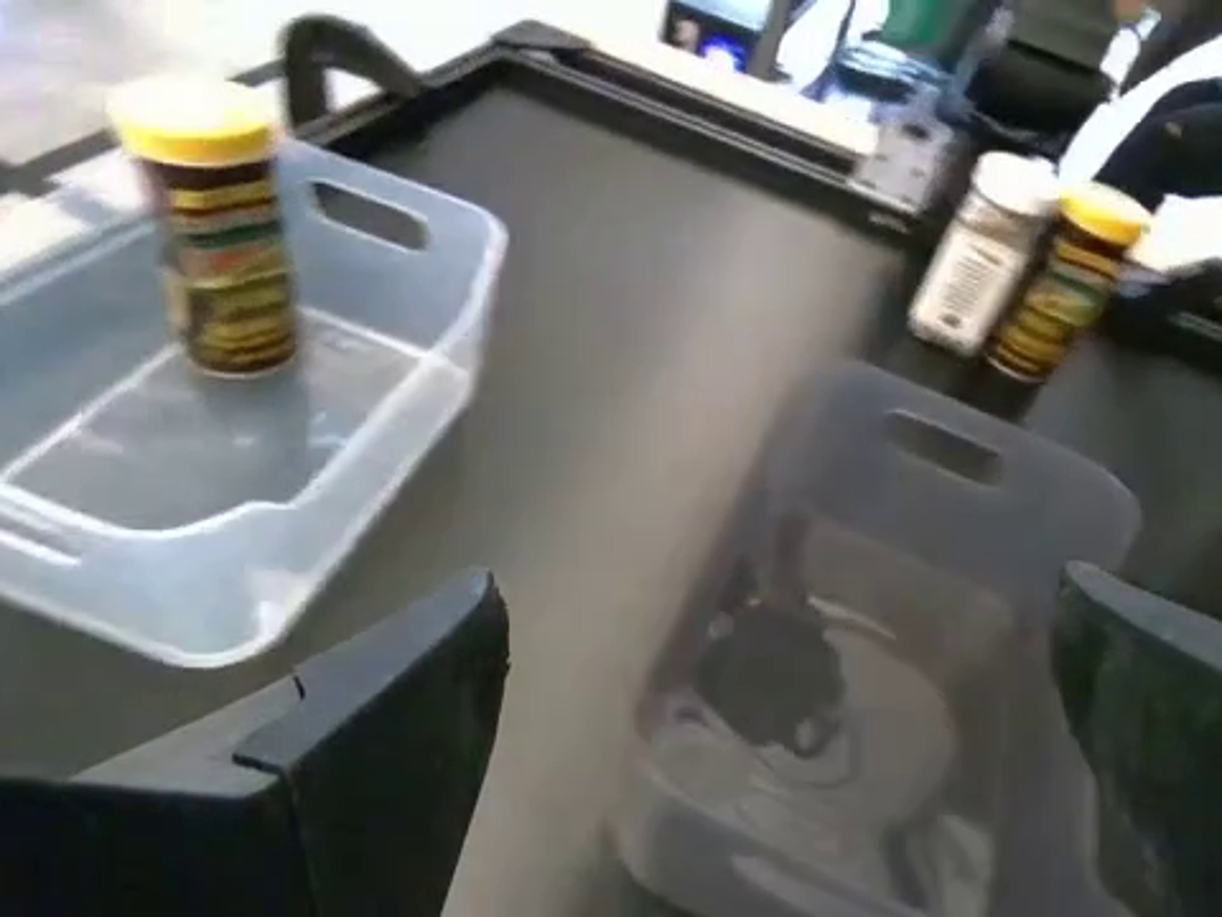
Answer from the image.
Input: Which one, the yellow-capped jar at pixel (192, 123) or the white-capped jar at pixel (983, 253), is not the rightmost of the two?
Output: the yellow-capped jar
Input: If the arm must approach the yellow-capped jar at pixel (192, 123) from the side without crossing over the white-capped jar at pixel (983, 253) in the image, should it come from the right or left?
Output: left
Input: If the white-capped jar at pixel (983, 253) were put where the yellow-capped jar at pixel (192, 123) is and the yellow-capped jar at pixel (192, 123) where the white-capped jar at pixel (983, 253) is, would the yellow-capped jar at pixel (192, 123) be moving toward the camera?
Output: no
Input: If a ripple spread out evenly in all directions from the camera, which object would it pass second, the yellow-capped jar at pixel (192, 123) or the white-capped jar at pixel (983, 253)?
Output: the white-capped jar
